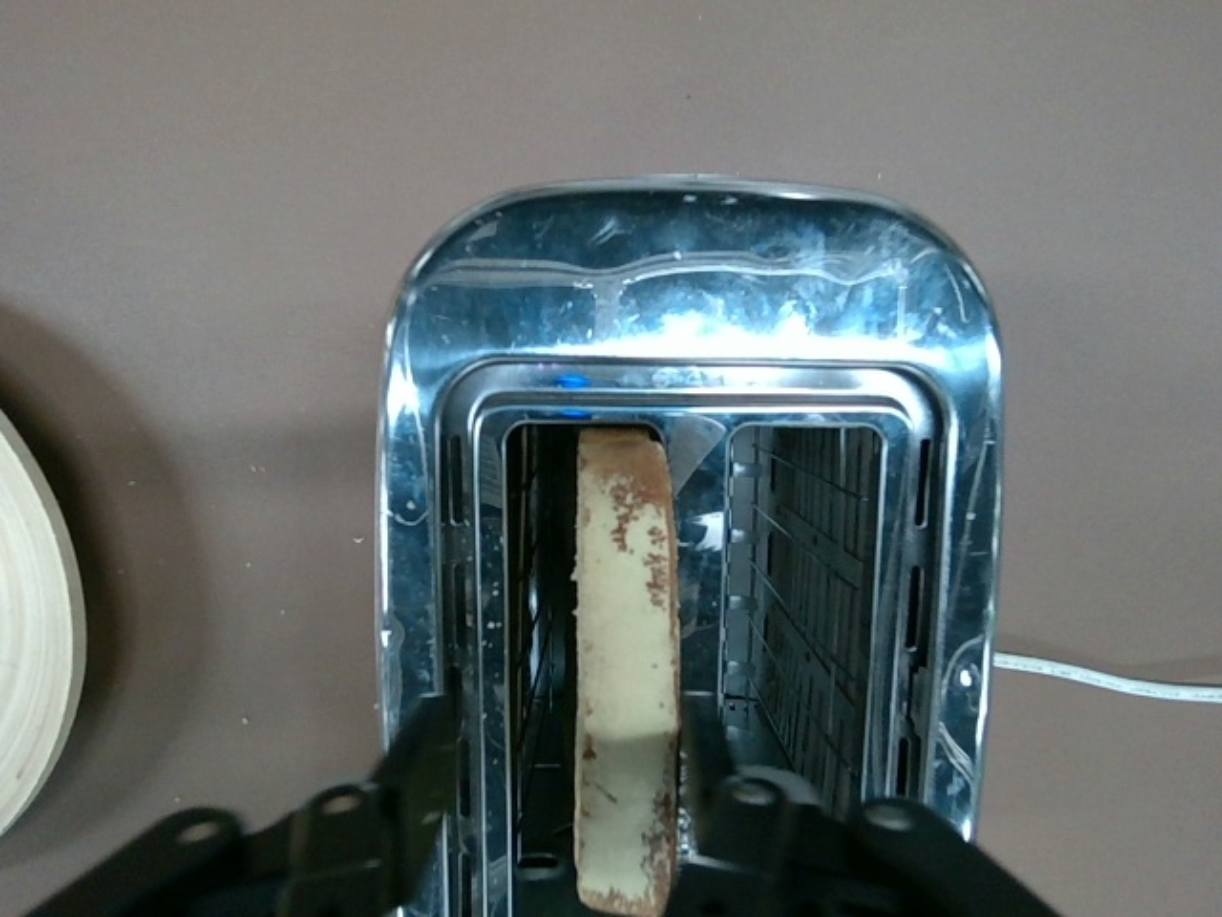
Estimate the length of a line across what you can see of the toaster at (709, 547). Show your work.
Physical span ≈ 14.8 cm
Endpoints: (379, 547), (997, 547)
Span in the image = 997 - 379 = 618 px
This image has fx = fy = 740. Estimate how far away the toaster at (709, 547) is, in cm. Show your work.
Depth = focal length · physical span / span in the image = 740 · 14.8 / 618 = 17.7 cm
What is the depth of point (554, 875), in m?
0.202
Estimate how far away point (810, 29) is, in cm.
32.9
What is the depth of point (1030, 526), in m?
0.359
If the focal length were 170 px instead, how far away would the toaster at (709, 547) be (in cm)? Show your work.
Depth = focal length · physical span / span in the image = 170 · 14.8 / 618 = 4.1 cm
